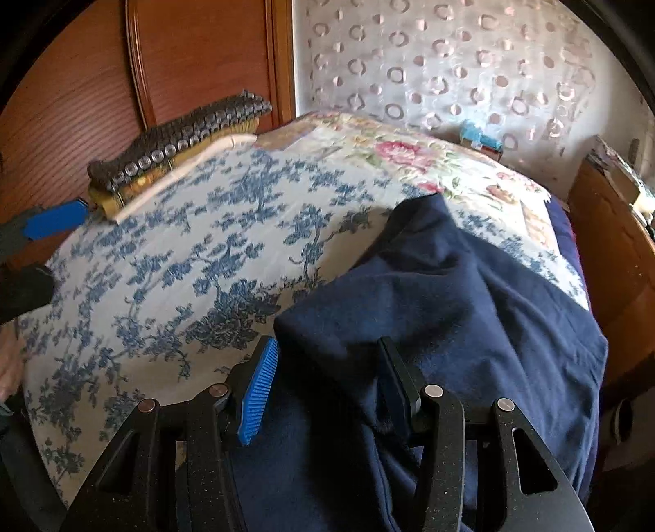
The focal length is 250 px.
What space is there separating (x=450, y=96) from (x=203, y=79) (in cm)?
156.5

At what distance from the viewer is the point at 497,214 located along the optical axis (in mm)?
748

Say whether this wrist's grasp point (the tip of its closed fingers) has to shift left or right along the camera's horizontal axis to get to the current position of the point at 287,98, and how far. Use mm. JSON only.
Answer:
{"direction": "left", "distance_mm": 304}

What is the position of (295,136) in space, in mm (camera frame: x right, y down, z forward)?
(-124, -628, 1000)

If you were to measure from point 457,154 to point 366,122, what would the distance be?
53.0 cm

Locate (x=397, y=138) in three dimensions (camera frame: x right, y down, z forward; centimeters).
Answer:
(37.1, -70.8, 110.3)

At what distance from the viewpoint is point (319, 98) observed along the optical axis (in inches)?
68.49

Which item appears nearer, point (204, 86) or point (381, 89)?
point (204, 86)

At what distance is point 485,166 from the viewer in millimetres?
976

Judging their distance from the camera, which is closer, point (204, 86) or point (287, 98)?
point (204, 86)

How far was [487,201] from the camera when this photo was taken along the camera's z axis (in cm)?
79.1

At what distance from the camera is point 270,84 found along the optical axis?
37.00 inches

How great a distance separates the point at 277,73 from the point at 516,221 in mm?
1246

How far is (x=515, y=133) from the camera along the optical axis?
1.178 meters

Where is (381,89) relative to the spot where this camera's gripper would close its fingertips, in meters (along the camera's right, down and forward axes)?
(0.425, -1.442, 1.341)

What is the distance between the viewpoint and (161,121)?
611 mm

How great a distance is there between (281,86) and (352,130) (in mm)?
440

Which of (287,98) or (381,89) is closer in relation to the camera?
(381,89)

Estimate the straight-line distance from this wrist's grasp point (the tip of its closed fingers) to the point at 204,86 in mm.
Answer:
1046

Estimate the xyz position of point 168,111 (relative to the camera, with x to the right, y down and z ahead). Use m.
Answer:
(-0.536, -0.578, 0.611)

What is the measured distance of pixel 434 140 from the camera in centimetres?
112.7

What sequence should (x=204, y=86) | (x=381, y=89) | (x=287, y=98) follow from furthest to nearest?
(x=287, y=98), (x=381, y=89), (x=204, y=86)

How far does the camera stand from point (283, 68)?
150.6 cm

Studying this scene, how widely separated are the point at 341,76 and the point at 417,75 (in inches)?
23.39

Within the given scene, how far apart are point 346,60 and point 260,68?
39.16 inches

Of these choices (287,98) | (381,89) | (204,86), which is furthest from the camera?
(287,98)
